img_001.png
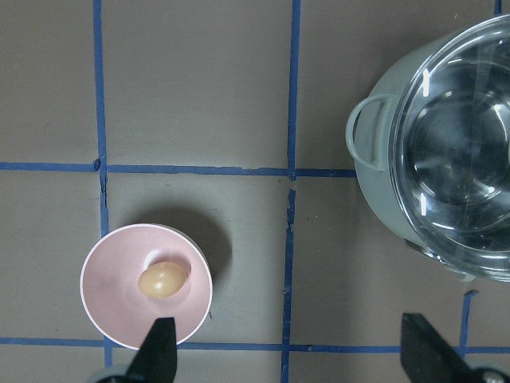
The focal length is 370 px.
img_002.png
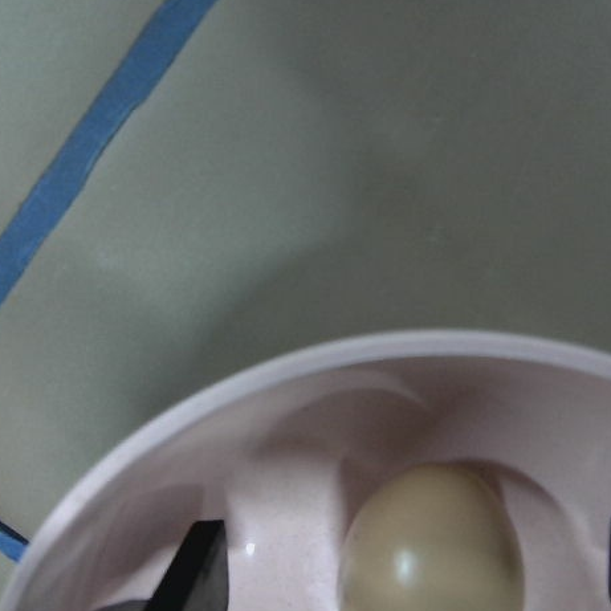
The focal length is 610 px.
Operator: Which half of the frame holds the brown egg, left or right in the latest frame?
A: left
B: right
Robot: B
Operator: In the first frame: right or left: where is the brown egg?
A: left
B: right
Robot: A
